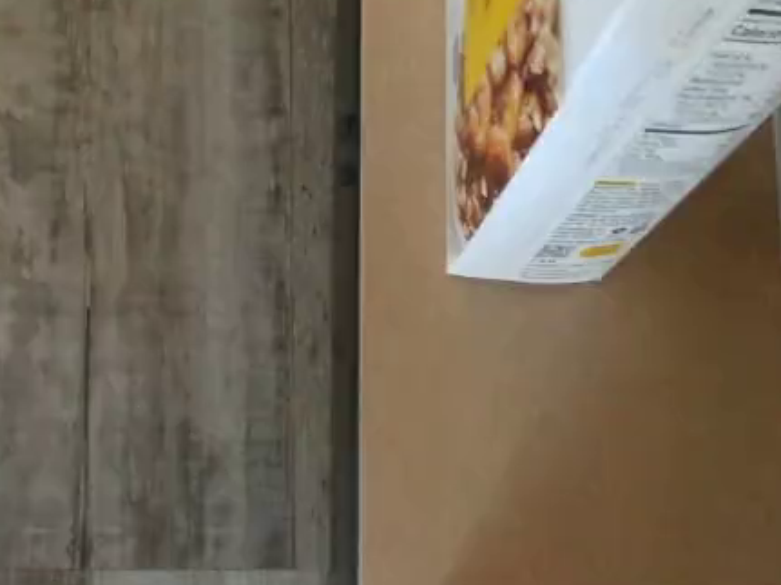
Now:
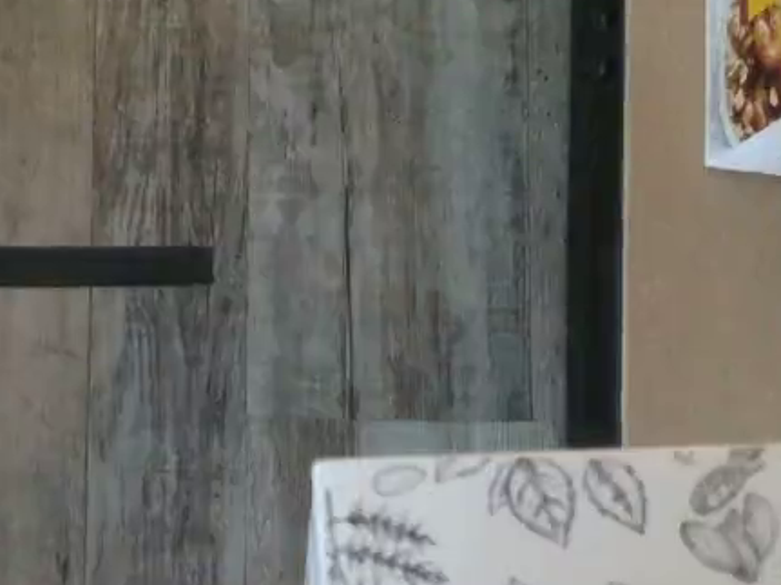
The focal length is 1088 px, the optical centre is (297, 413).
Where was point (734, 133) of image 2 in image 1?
[463, 232]
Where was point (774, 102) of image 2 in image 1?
[485, 192]
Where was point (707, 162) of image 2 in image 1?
[448, 269]
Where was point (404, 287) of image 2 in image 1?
[151, 417]
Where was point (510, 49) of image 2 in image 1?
[272, 166]
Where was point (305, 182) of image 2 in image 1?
[40, 303]
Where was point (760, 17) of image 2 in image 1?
[471, 102]
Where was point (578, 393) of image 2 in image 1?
[343, 536]
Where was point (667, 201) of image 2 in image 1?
[406, 313]
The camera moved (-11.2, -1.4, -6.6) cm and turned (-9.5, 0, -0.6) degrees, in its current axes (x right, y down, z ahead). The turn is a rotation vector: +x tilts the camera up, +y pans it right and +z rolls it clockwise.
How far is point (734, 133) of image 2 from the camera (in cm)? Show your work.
In image 1: (463, 232)
Lens distortion: small
Corrected for the turn = (463, 232) rotated by (9.5, 0, 0.6) degrees = (473, 41)
Shift in x = 473 − 734 = -261 px
Pixels from centre = 473 − 297 = 176 px
Depth = (focal length × move right − pixels from centre × move ahead) / shift = (1088 × (-11.2) − 176 × (-6.6)) / (-261) = (-12185.6 − (-1161.6)) / (-261) = -11024 / (-261) = 42.2 cm
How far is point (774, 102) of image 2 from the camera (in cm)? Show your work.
In image 1: (485, 192)
Lens distortion: small
Corrected for the turn = (485, 192) rotated by (9.5, 0, 0.6) degrees = (498, -2)
Shift in x = 498 − 774 = -276 px
Pixels from centre = 498 − 297 = 201 px
Depth = (focal length × move right − pixels from centre × move ahead) / shift = (1088 × (-11.2) − 201 × (-6.6)) / (-276) = (-12185.6 − (-1326.6)) / (-276) = -10859 / (-276) = 39.3 cm
